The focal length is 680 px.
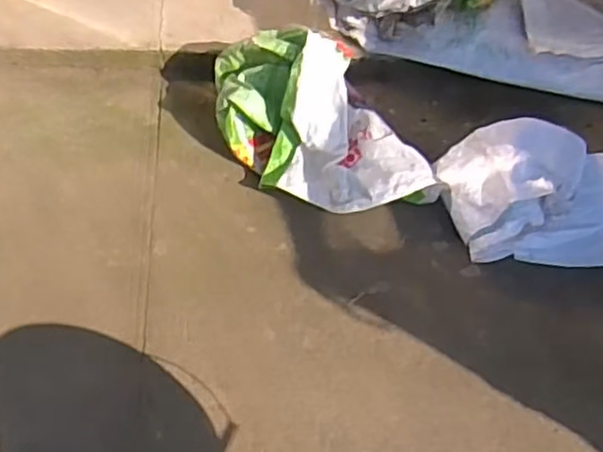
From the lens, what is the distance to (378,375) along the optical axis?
58.14 inches

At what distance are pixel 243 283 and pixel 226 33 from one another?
79.1 centimetres

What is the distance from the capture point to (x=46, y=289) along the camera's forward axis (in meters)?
1.499

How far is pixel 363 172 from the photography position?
1.678 metres

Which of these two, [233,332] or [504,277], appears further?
[504,277]

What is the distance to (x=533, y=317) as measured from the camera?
5.160ft

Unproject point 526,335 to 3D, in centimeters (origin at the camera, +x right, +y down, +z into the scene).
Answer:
(49.8, 24.2, 156.7)

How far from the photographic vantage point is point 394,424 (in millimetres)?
1417

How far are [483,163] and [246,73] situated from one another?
2.078 ft

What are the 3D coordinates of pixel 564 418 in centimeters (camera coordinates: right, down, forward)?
(54.9, 40.4, 149.1)

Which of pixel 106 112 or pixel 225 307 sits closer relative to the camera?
pixel 225 307

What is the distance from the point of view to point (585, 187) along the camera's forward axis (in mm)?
1752

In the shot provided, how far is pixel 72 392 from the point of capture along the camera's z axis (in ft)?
4.501

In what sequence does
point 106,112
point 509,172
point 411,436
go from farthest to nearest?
point 106,112 → point 509,172 → point 411,436

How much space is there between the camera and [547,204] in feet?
5.488

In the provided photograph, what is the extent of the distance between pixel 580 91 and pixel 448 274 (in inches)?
29.08

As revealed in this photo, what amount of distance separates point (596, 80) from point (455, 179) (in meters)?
0.616

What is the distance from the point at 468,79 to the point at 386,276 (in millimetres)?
763

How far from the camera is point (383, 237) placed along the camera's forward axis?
169.7 cm

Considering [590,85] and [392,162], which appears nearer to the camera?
[392,162]

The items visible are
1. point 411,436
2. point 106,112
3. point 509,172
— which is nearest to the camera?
point 411,436

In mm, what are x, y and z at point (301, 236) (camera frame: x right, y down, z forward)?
(-4, 23, 1671)

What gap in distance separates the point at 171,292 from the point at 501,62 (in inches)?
46.72
